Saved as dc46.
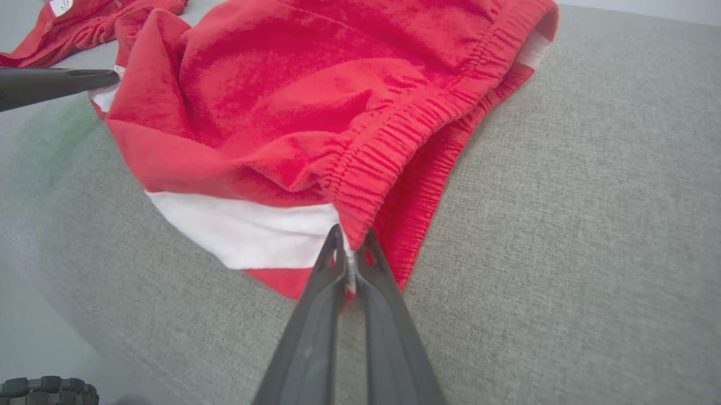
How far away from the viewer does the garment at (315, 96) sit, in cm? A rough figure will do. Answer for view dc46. 14
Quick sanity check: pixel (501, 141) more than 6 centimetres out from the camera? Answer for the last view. Yes.
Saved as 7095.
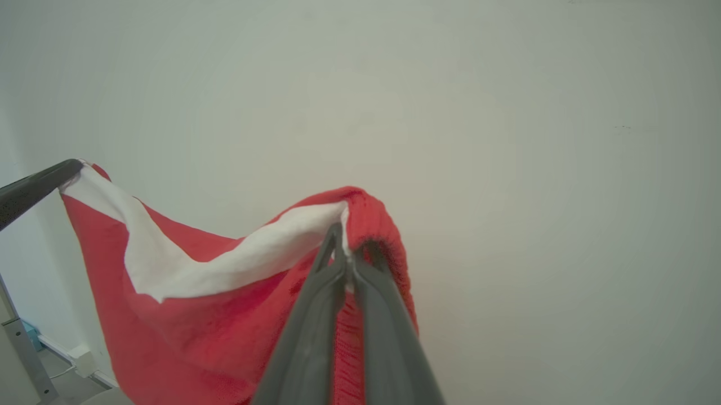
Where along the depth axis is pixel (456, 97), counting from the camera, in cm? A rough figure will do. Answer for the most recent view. 29
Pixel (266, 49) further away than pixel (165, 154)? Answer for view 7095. No.
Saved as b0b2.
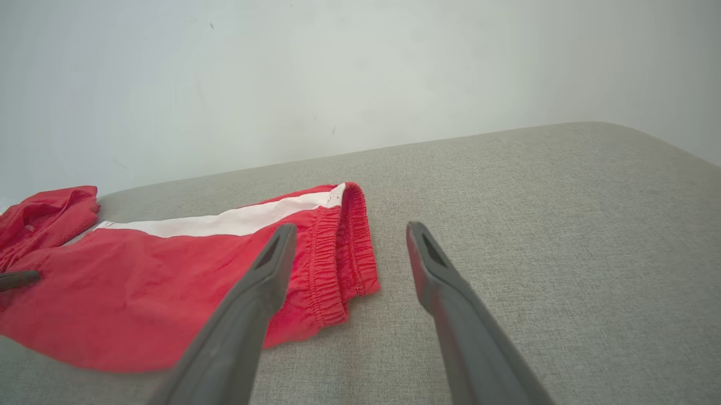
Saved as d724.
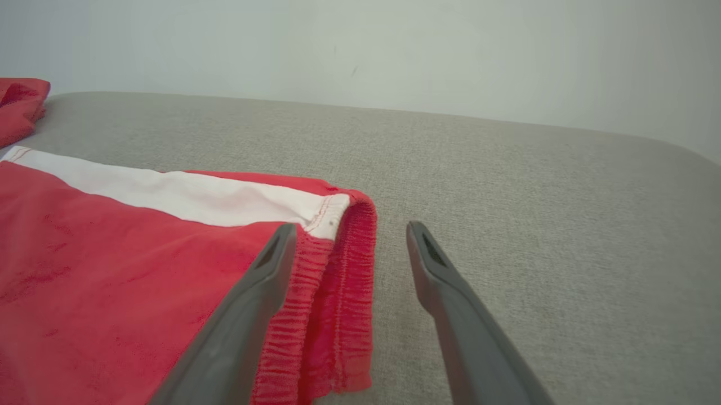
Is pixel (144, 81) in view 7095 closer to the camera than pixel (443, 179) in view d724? No.
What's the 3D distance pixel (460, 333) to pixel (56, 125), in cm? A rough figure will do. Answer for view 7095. 93
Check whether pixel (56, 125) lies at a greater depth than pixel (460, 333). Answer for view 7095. Yes.
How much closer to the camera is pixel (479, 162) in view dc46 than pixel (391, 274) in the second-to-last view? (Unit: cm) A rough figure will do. 8
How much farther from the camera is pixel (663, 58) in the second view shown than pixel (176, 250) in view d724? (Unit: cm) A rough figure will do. 6
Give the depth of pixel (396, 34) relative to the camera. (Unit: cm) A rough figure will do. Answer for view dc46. 14
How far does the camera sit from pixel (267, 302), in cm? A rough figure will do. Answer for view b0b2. 8
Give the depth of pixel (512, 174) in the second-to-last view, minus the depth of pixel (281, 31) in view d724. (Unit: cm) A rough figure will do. -16
